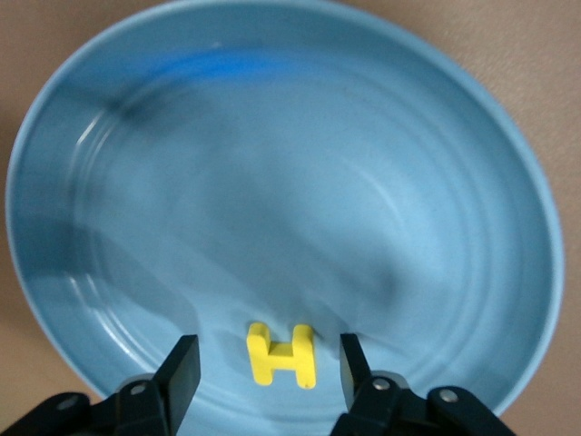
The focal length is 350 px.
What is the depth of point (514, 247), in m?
0.115
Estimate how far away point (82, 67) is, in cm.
10.3
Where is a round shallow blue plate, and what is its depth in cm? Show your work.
Location: (229, 165)
Endpoints: (7, 218), (556, 218)
Span in pixels = 556 - 7 = 549 px
Real span ≈ 18.2 cm
Depth = focal length × real span / span in pixels = 350 × 18.2 / 549 = 11.6 cm
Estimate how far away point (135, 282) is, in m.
0.157
